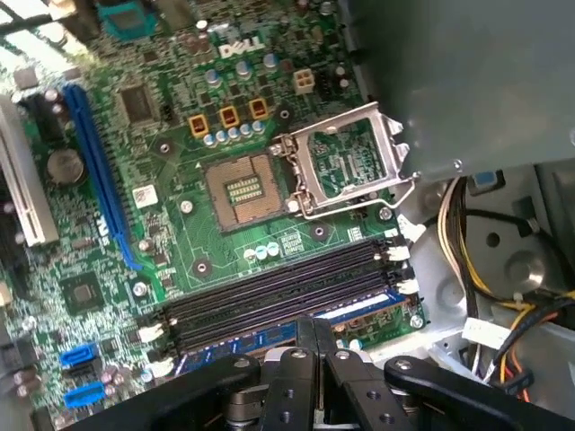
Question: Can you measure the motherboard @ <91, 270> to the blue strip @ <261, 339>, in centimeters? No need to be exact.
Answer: distance from the motherboard @ <91, 270> to the blue strip @ <261, 339> is roughly 11 centimeters

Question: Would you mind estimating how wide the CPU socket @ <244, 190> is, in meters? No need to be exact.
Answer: The estimated width of the CPU socket @ <244, 190> is 0.04 meters.

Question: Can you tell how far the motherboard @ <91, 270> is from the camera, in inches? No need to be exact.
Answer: Relative to the camera, the motherboard @ <91, 270> sits at a depth of 8 inches.

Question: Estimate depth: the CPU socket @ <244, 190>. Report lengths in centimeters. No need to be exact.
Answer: The CPU socket @ <244, 190> has a depth from the camera of 22 centimeters.

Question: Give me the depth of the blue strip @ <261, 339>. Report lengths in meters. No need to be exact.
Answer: The camera sees the blue strip @ <261, 339> at a depth of 0.20 meters.

